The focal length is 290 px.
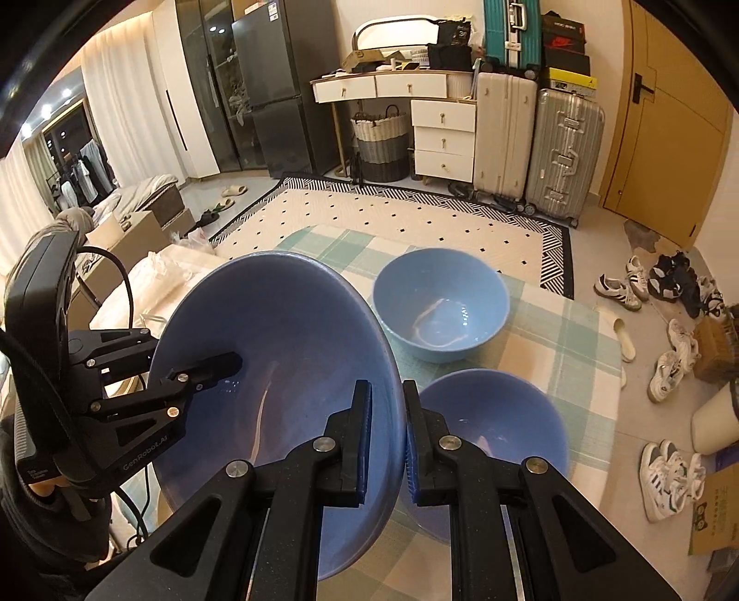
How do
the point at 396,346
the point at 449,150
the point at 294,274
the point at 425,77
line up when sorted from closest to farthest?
the point at 294,274
the point at 396,346
the point at 425,77
the point at 449,150

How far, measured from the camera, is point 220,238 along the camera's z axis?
1.639m

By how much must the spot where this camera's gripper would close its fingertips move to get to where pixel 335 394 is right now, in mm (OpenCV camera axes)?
(-31, 11, 41)

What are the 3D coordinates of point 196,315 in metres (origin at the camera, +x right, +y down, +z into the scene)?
(-0.115, -0.002, 0.148)

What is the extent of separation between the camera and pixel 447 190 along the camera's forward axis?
1686mm

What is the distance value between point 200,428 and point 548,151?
170.8 cm

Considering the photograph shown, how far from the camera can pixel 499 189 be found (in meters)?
1.481

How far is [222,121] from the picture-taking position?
1918 mm

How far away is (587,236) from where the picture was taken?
132.7 centimetres

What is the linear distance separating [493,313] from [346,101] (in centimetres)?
200.0

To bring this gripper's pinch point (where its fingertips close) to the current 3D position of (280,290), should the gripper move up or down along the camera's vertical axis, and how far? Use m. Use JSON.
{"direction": "up", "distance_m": 0.052}

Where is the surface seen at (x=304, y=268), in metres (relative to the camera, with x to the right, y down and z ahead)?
(-0.041, -0.026, 0.141)

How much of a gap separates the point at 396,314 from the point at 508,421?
211 millimetres

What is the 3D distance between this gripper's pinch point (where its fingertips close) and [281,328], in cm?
8.3

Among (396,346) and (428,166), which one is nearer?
(396,346)

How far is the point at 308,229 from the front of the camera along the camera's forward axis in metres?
0.656

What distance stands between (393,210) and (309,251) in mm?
1104

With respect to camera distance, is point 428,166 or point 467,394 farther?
point 428,166

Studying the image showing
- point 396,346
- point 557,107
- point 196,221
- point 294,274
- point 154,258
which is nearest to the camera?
point 294,274

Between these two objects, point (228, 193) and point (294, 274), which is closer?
point (294, 274)

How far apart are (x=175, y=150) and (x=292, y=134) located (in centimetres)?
219.3

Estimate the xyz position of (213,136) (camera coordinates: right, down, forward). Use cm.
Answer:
(-178.0, -190.4, 210.3)

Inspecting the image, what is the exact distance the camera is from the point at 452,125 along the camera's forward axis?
4.261 ft

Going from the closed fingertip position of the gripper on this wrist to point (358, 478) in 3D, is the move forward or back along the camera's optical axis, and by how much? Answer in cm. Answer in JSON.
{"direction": "back", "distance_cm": 6.1}

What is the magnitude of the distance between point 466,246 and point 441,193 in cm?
57.9

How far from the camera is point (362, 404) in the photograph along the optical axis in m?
0.101

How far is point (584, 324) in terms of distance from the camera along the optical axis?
40.7 cm
